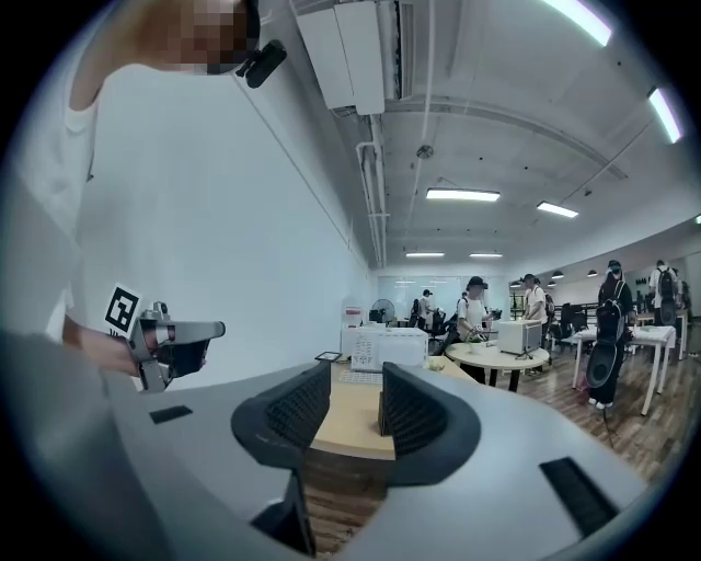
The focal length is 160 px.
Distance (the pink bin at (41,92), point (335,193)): Pink bin not found
distance camera to the table at (352,426): 0.5 metres
